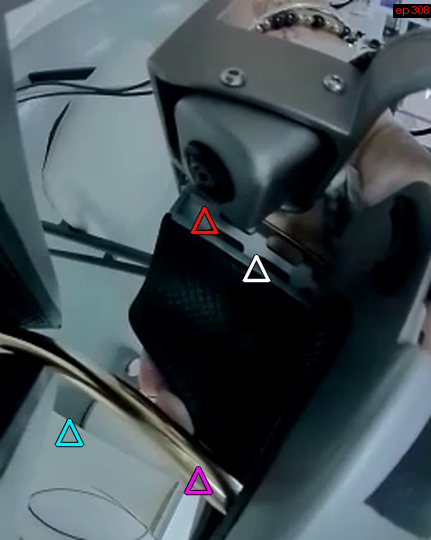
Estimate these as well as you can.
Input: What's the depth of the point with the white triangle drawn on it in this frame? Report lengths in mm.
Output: 97 mm
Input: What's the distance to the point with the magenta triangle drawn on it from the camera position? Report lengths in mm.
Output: 52 mm
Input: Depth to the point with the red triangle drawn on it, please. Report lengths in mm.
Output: 107 mm
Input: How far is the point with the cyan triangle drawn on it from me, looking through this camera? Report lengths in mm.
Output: 630 mm
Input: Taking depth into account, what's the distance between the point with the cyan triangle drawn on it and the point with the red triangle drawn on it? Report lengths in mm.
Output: 888 mm
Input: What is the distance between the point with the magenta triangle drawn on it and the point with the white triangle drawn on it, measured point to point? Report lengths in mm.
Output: 74 mm
